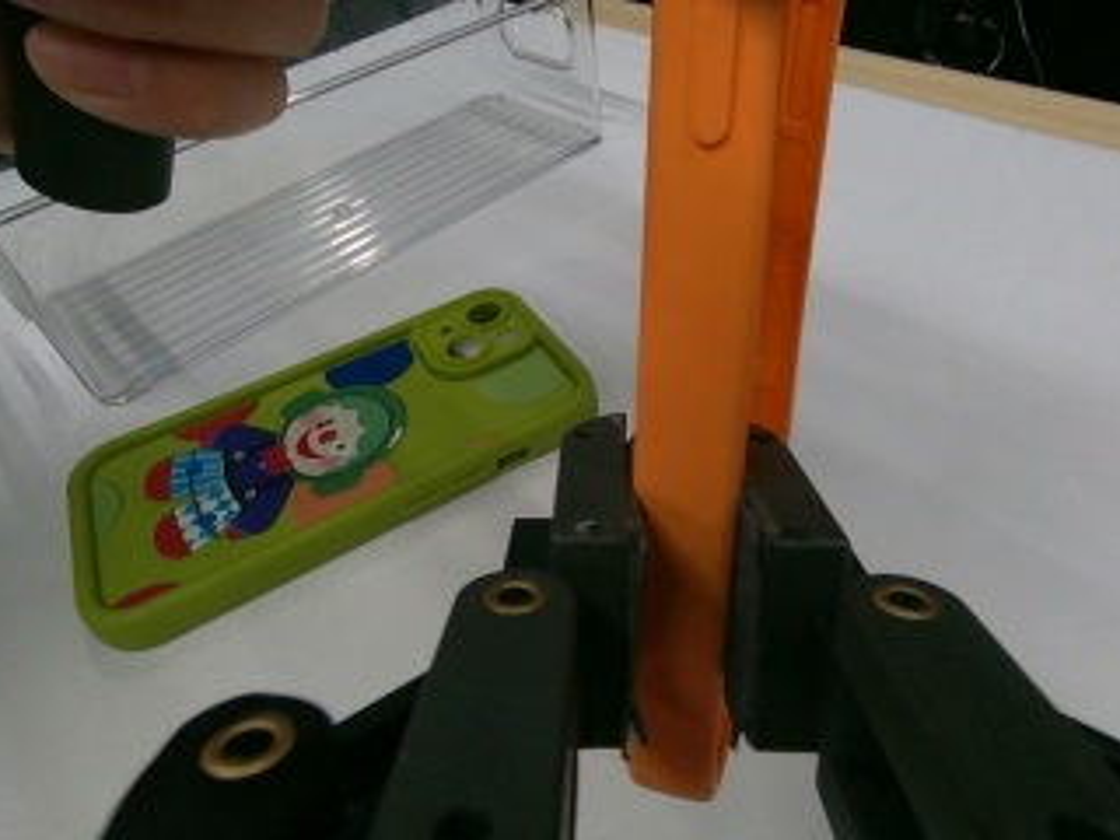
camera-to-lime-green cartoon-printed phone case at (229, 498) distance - 21.6 cm
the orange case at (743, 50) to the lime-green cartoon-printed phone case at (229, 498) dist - 19.7 cm
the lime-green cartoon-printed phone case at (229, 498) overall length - 15.0 cm
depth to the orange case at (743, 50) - 6.7 cm
